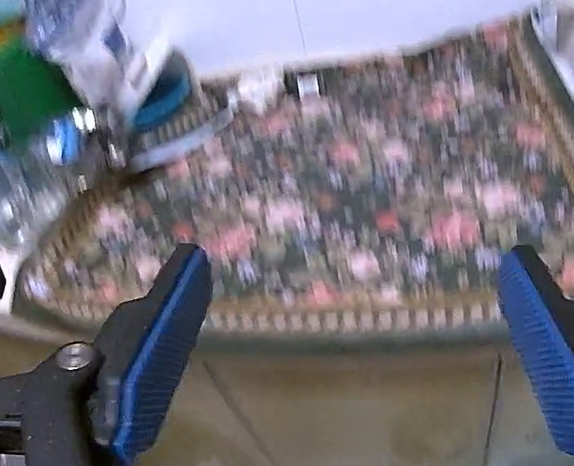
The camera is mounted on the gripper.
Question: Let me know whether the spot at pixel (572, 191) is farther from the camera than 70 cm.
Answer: No

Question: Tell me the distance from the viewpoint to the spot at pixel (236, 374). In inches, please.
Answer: Somewhere near 22.4 in.

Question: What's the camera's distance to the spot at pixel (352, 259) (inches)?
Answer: 20.8 in.

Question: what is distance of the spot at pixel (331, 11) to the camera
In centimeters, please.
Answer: Approximately 78.6 cm.

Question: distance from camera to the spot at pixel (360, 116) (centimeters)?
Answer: I'd estimate 73.9 cm.

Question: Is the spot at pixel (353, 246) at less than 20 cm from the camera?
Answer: No

